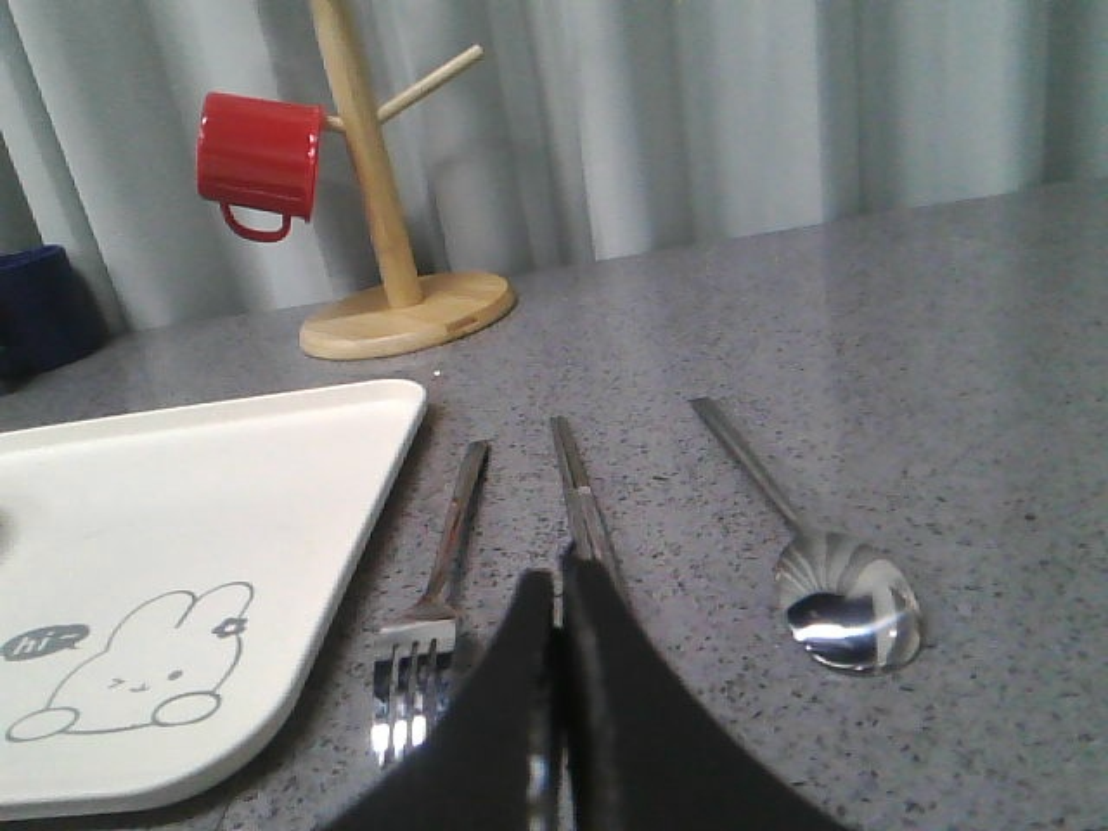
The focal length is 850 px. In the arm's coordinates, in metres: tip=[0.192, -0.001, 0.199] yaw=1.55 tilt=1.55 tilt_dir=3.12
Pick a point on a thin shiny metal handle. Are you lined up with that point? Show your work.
Thin shiny metal handle: pixel (724, 431)
Where the gripper would land, going straight down: below the image
Error right in the image: about 0.054 m
Error up in the image: about 0.225 m
Image right, in the arm's axes = (cos(yaw), sin(yaw)) = (cos(1.55), sin(1.55)) = (0.021, 1.000)
Image up, in the arm's axes = (-sin(yaw), cos(yaw)) = (-1.000, 0.021)
Move = error right * image right + error up * image up = 0.054 * (0.021, 1.000) + 0.225 * (-1.000, 0.021) = (-0.224, 0.059) m
Target = tip + move = (0.192, -0.001) + (-0.224, 0.059) = (-0.032, 0.058) m
Length of the move = sqrt((-0.224)^2 + 0.059^2) = 0.232 m
Lined up (within 0.02 m)? 0.232 >= 0.02, so no
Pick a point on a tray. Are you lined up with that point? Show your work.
Tray: pixel (182, 544)
Where the gripper would land, going straight down: below the image
Error right in the image: about -0.171 m
Error up in the image: about 0.206 m
Image right, in the arm's axes = (cos(yaw), sin(yaw)) = (cos(1.55), sin(1.55)) = (0.021, 1.000)
Image up, in the arm's axes = (-sin(yaw), cos(yaw)) = (-1.000, 0.021)
Move = error right * image right + error up * image up = -0.171 * (0.021, 1.000) + 0.206 * (-1.000, 0.021) = (-0.210, -0.167) m
Target = tip + move = (0.192, -0.001) + (-0.210, -0.167) = (-0.018, -0.168) m
Length of the move = sqrt((-0.210)^2 + (-0.167)^2) = 0.268 m
Lined up (within 0.02 m)? 0.268 >= 0.02, so no
